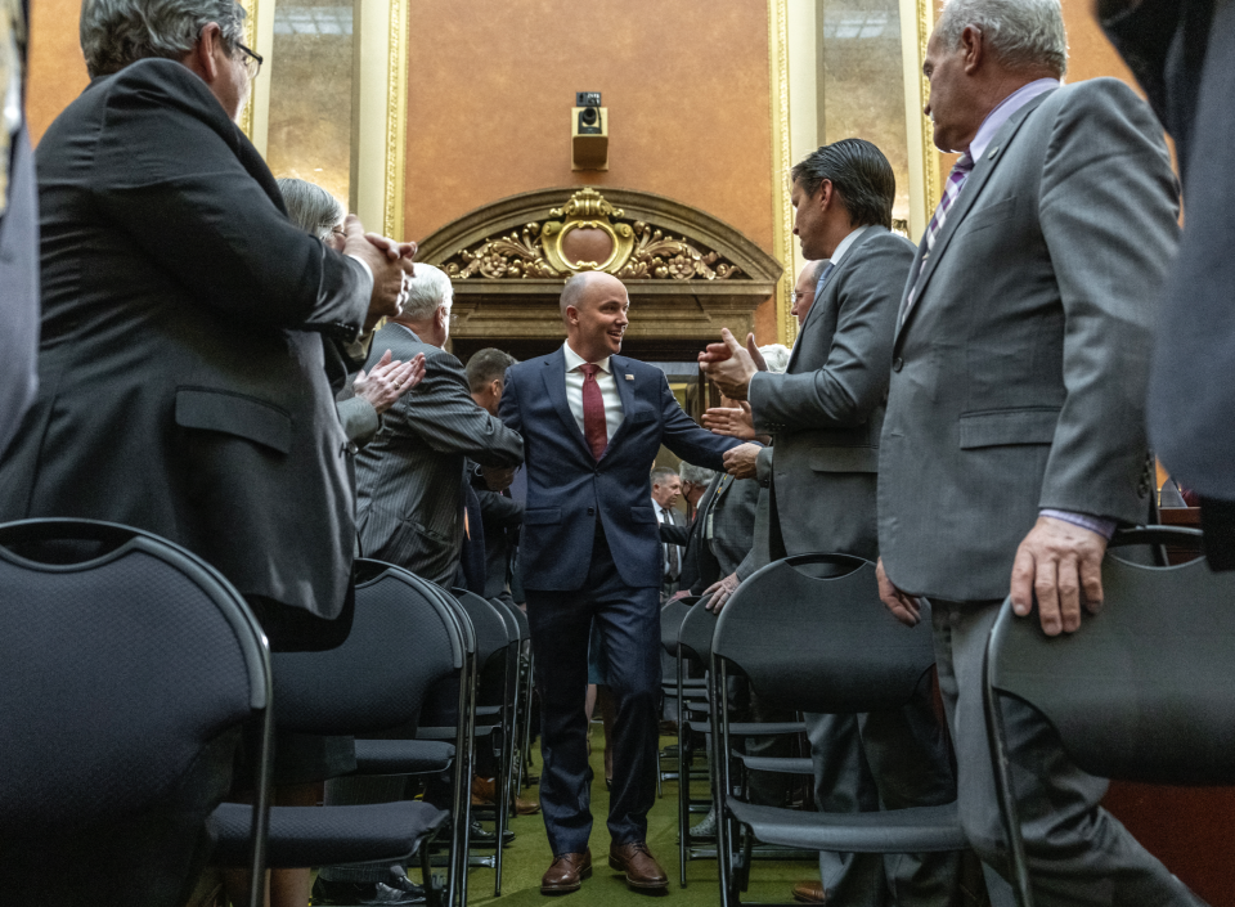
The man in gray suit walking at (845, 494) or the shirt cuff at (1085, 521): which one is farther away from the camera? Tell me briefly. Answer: the man in gray suit walking
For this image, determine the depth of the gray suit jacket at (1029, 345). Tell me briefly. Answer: About 2.99m.
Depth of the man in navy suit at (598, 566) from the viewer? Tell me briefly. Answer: Approximately 4.56m.
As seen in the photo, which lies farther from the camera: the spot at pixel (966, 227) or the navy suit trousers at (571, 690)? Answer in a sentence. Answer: I'd go with the navy suit trousers at (571, 690).
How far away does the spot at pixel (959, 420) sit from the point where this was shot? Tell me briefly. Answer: About 3.02m.
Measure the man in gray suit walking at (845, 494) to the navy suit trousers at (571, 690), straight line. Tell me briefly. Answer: Approximately 1.11m.
